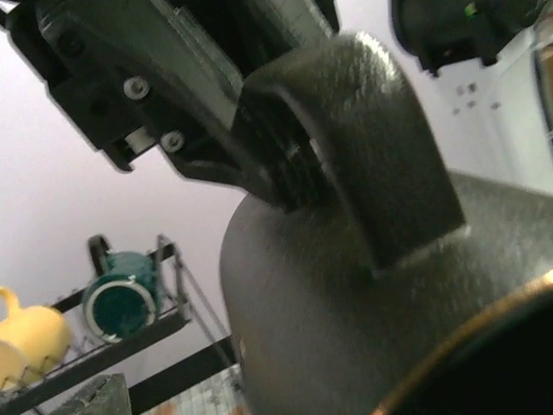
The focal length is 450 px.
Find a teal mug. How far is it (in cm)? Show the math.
Pixel: (122, 296)
Opposite edges: (88, 287), (158, 294)
Apparent span = √((158 - 88)² + (294 - 287)²) = 70 px
True span ≈ 7.3 cm
Depth = focal length · true span / apparent span = 450 · 7.3 / 70 = 46.9 cm
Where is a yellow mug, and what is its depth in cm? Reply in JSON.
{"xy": [24, 340], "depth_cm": 48.1}
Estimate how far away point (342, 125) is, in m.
0.062
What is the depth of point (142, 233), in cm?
69.9
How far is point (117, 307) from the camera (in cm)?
46.9
